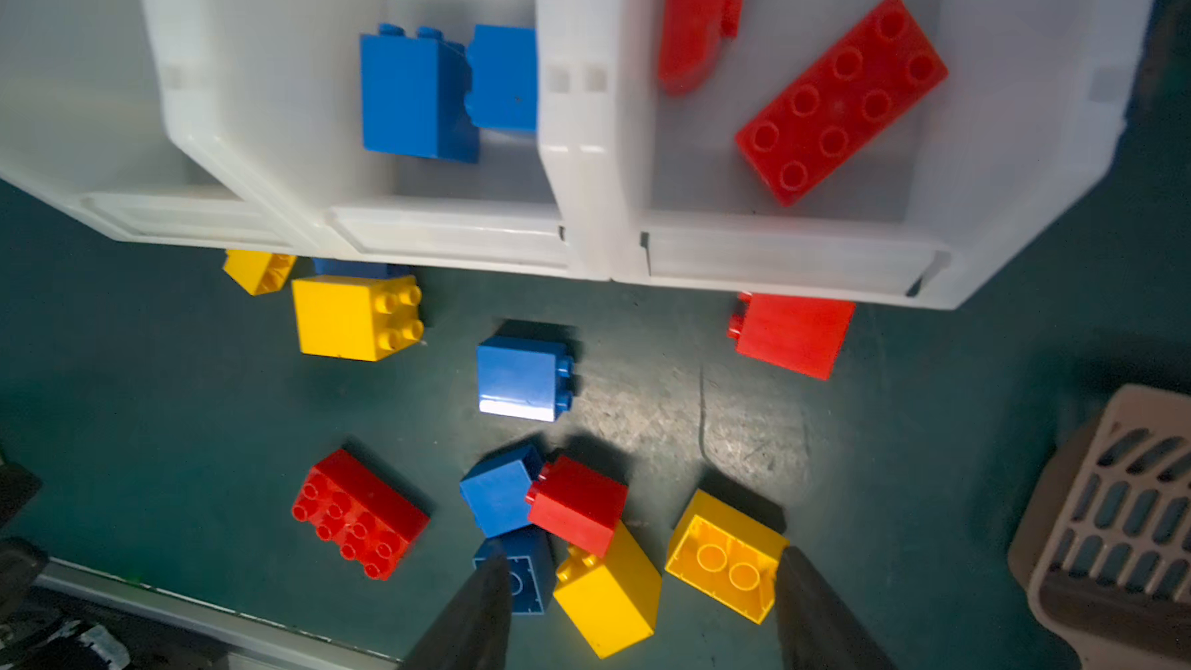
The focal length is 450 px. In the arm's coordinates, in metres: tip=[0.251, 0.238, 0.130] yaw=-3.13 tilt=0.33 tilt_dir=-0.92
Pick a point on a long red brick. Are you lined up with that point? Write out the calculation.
Long red brick: pixel (842, 99)
Going straight down, the gripper lands at: (678, 382)
Error right in the image ≈ 0.056 m
Error up in the image ≈ 0.105 m
Image right, in the arm's axes = (cos(yaw), sin(yaw)) = (cos(-3.13), sin(-3.13)) = (-1.000, -0.012)
Image up, in the arm's axes = (-sin(yaw), cos(yaw)) = (0.012, -1.000)
Move = error right × image right + error up × image up = 0.056 × (-1.000, -0.012) + 0.105 × (0.012, -1.000) = (-0.055, -0.106) m
Goal = tip + move = (0.251, 0.238) + (-0.055, -0.106) = (0.196, 0.132) m
Length of the move = √((-0.055)² + (-0.106)²) = 0.119 m
Lined up (within 0.02 m)? 0.119 ≥ 0.02, so no
